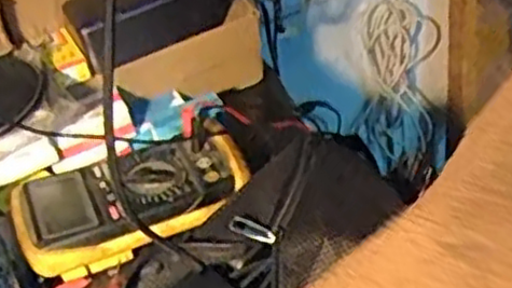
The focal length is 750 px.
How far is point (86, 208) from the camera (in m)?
0.59
